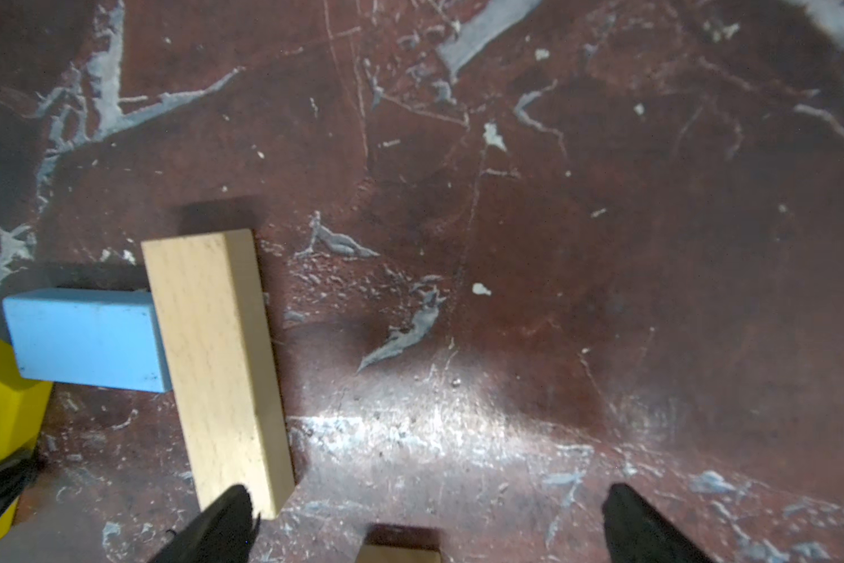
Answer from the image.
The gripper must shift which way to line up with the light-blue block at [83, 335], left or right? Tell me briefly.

Left!

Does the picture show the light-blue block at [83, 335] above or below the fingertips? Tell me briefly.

In the picture, the light-blue block at [83, 335] is above the fingertips.

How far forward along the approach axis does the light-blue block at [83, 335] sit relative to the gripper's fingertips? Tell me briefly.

4.3cm forward.

